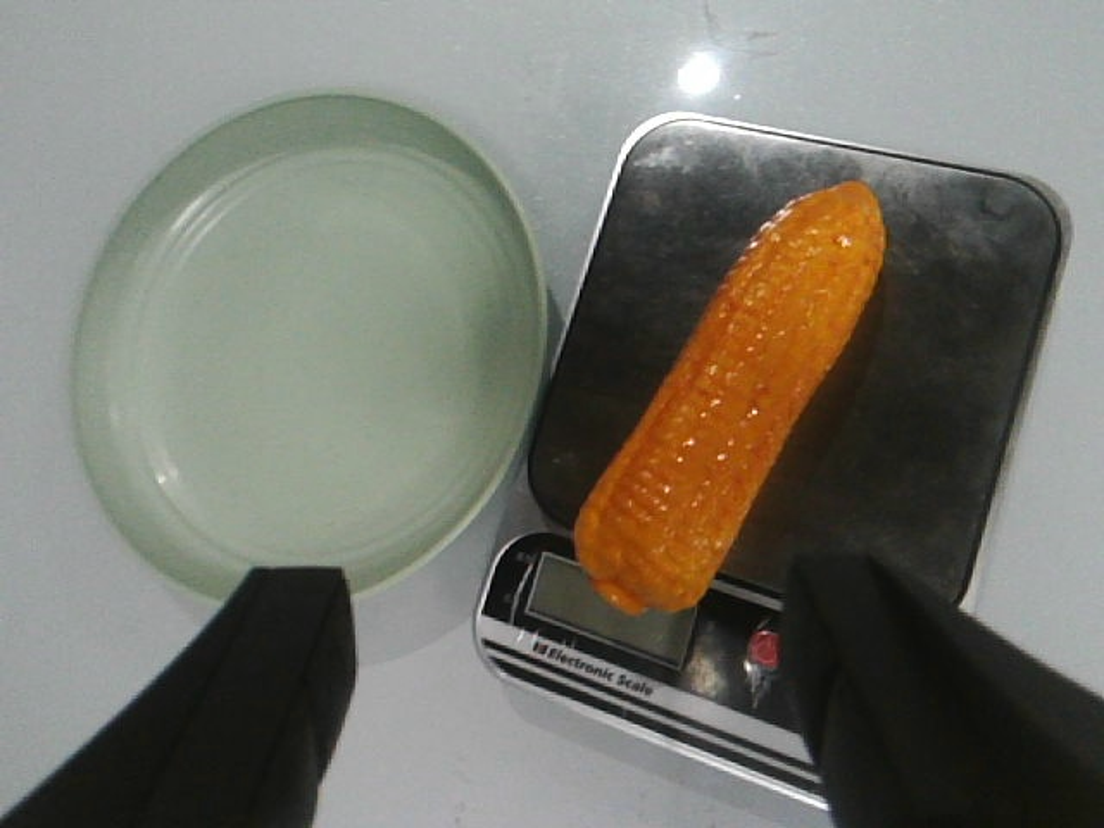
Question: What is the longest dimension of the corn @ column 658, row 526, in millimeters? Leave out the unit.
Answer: 140

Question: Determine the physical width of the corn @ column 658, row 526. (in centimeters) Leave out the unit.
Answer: 3.6

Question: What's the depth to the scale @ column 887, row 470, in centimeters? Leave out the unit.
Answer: 25.4

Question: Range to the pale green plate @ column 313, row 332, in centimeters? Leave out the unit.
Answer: 33.9

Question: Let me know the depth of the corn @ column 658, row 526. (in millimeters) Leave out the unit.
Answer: 227

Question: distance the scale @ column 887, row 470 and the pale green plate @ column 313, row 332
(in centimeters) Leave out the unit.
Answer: 21.7

